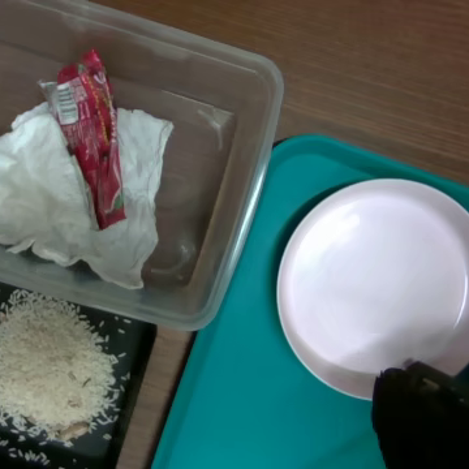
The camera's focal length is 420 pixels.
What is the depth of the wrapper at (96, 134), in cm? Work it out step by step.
True size ≈ 11.2 cm
Edges: (69, 66), (120, 194)
Size in the image = sqrt((120 - 69)^2 + (194 - 66)^2) = 138 px
Depth = focal length * true size / size in the image = 420 * 11.2 / 138 = 34.1 cm
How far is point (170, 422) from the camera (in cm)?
36.9
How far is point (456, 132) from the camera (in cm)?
37.3
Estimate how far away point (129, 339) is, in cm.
37.1
